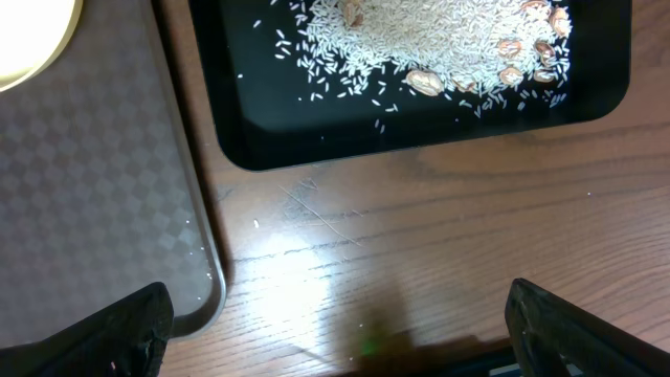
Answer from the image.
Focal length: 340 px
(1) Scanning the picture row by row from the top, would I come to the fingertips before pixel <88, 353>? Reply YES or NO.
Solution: YES.
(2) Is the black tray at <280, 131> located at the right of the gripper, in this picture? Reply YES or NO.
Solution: NO
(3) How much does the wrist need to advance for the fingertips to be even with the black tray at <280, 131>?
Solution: 0.182 m.
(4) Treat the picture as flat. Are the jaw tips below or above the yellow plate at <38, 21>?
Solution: The jaw tips appear below the yellow plate at <38, 21> in the picture.
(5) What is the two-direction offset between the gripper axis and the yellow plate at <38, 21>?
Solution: It's 0.208 m to the left and 0.079 m up in the gripper's frame.
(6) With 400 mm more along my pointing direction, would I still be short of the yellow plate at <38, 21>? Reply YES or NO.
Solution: NO
